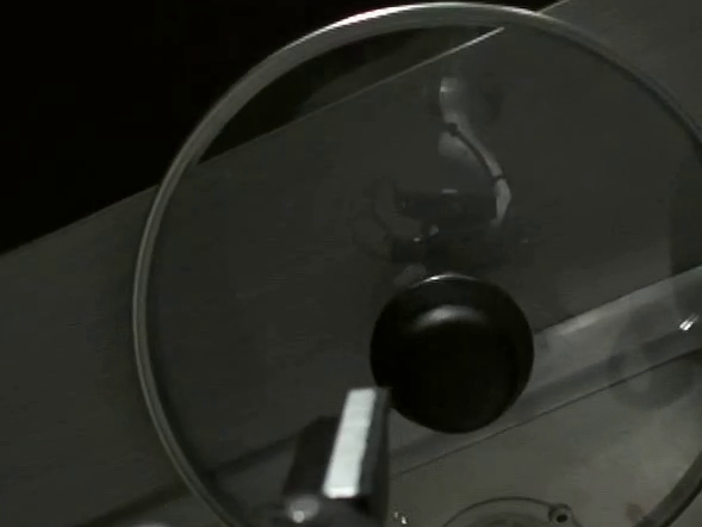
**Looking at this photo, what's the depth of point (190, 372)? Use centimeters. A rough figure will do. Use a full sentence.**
Point (190, 372) is at a depth of 38 cm.

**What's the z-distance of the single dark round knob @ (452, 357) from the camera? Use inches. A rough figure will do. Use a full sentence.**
From the lens, the single dark round knob @ (452, 357) is about 11 in away.

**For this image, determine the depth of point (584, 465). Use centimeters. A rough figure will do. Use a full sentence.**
Looking through the camera, point (584, 465) is about 37 cm away.

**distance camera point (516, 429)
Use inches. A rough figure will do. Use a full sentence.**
From the viewpoint of this photo, point (516, 429) is 15 in away.

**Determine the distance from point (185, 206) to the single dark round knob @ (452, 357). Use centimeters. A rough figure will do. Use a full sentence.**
Going straight from point (185, 206) to the single dark round knob @ (452, 357) covers 13 cm.

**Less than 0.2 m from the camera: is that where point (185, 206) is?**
Nope.

